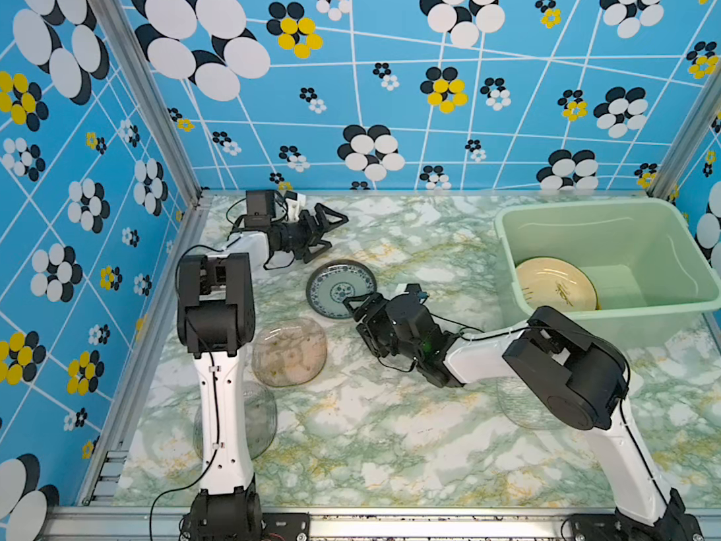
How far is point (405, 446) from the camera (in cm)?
84.5
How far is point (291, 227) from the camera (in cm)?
99.8
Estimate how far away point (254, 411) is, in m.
0.884
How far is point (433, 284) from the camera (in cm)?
105.6
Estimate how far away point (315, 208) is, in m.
1.020
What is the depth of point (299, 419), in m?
0.875
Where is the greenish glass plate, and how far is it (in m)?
(260, 415), 0.879 m
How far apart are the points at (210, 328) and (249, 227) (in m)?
0.320
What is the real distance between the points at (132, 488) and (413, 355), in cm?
51.4
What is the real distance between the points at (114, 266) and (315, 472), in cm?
54.8
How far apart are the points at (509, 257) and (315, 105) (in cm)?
54.7
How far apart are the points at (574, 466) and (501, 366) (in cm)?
32.5
